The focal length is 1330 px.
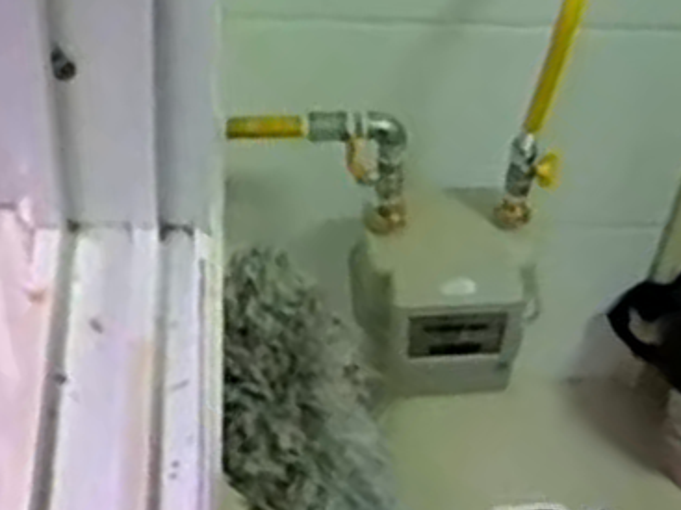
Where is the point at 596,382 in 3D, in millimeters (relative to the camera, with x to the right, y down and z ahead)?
(329, 164, 1717)

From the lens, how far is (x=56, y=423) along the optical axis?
568 mm

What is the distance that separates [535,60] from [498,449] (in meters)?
0.583

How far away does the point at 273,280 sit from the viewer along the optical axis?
0.932 meters

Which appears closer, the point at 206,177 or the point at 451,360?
the point at 206,177

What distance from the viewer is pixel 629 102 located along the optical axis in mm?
1403

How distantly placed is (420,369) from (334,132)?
0.293m

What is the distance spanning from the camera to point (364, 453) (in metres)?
1.013

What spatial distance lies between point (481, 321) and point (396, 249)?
0.404ft

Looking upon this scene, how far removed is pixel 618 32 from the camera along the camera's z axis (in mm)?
1329

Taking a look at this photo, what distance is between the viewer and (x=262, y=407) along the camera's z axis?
95.2 cm

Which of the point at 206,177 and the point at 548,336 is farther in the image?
the point at 548,336

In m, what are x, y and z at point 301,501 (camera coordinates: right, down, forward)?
(-0.029, 0.182, 0.999)

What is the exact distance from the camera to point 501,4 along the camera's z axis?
4.193ft

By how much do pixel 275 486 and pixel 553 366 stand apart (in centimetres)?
71.4

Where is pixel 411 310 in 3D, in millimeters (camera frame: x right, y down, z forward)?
(69, 54, 1302)

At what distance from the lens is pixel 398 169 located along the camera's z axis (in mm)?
1282

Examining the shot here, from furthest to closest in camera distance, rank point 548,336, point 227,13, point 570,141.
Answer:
point 548,336 → point 570,141 → point 227,13

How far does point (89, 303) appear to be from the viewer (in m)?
0.609

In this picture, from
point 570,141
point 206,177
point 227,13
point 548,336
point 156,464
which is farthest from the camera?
point 548,336

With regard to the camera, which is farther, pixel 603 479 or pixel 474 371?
pixel 603 479

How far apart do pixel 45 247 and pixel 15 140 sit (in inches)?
2.00

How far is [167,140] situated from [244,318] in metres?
0.342
